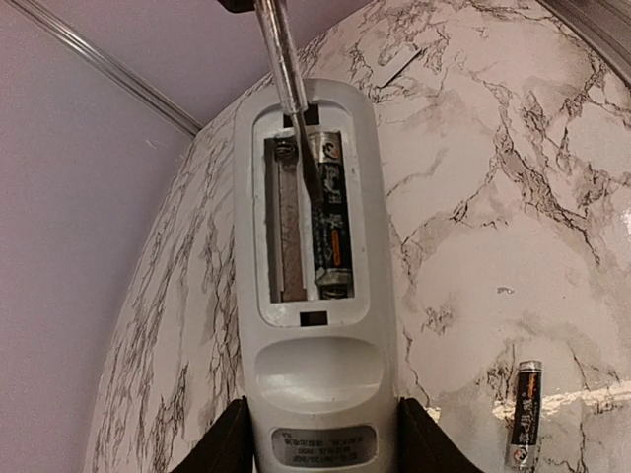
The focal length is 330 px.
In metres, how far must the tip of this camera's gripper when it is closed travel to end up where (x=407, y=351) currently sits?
0.073

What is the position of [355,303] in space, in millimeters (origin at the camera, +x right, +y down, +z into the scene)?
(9, 15, 83)

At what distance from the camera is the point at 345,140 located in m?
0.090

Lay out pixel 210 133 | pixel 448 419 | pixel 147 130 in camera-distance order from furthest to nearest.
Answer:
pixel 147 130
pixel 210 133
pixel 448 419

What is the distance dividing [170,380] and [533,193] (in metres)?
0.338

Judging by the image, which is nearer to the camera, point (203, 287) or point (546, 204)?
point (546, 204)

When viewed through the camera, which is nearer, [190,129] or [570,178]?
[570,178]

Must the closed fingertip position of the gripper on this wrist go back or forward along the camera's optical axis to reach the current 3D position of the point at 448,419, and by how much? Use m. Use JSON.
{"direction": "forward", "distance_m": 0.030}

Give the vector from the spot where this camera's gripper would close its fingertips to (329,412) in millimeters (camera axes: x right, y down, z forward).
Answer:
(1, -11, -17)

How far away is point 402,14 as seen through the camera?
35.0cm

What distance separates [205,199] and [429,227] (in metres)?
0.357

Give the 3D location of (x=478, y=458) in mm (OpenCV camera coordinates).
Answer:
(64, 87, 105)

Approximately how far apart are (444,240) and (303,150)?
111 millimetres

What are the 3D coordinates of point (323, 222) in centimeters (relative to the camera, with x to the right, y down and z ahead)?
(0.1, -0.6, 8.7)

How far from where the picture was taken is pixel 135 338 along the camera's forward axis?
0.405 meters

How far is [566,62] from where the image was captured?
0.158 metres

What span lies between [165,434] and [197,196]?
0.348m

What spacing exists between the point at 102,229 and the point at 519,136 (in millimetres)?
676

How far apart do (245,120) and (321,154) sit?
2.6 cm

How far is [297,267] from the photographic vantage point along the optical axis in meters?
0.086

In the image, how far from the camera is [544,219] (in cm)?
13.5

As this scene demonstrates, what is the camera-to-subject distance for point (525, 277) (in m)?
0.131

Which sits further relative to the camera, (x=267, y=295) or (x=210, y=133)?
(x=210, y=133)

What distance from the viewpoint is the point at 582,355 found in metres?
0.098

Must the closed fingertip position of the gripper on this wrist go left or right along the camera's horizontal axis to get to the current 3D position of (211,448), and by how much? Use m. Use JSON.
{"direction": "left", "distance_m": 0.027}

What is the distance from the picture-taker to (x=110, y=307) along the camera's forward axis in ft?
1.742

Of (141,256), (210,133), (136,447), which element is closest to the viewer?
(136,447)
